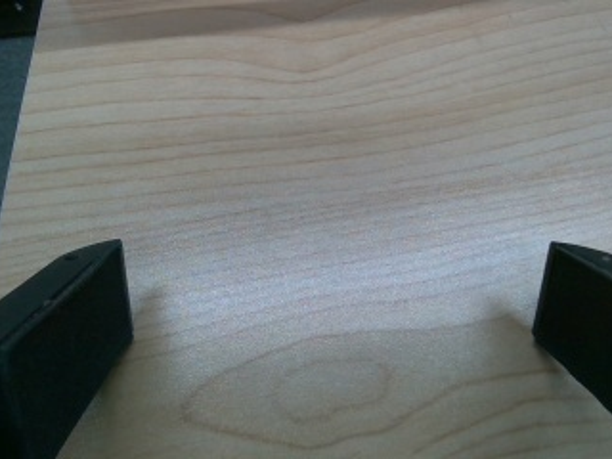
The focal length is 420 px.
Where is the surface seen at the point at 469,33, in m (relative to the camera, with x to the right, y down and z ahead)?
(0.056, -0.067, 0.143)

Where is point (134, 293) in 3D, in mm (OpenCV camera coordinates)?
(-41, 16, 99)

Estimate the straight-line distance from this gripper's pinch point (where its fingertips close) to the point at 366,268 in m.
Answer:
0.013

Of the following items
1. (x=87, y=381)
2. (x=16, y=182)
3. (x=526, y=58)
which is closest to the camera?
(x=87, y=381)

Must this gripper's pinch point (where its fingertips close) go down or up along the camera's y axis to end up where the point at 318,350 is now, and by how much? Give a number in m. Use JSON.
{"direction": "down", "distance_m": 0.020}

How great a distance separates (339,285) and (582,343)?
4.9 centimetres

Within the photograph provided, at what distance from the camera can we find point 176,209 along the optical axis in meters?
0.109

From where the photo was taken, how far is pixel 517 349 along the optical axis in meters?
0.095

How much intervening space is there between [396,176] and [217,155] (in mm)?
51

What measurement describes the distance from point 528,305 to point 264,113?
0.288 feet

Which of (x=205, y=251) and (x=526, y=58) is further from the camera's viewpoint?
(x=526, y=58)

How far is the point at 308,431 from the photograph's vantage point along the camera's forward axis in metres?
0.086

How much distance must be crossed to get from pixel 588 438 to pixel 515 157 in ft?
0.236

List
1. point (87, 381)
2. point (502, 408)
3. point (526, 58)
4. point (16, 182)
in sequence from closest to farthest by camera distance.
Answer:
point (87, 381)
point (502, 408)
point (16, 182)
point (526, 58)

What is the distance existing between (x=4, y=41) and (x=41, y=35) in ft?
3.975

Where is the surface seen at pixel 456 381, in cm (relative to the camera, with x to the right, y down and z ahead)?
(3.3, 3.3, 9.2)

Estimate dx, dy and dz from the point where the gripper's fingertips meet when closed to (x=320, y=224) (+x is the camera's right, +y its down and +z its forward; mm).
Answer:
(-3, -9, -5)

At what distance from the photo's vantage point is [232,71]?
132 mm

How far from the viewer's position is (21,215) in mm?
107

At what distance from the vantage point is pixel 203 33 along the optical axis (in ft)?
0.460

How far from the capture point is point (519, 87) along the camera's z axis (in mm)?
132

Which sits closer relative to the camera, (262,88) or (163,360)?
(163,360)

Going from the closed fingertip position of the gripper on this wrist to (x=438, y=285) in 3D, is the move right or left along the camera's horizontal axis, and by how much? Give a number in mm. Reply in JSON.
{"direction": "right", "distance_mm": 26}

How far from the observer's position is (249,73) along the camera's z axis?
0.132 meters

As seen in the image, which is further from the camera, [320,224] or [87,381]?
[320,224]

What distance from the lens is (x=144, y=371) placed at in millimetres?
91
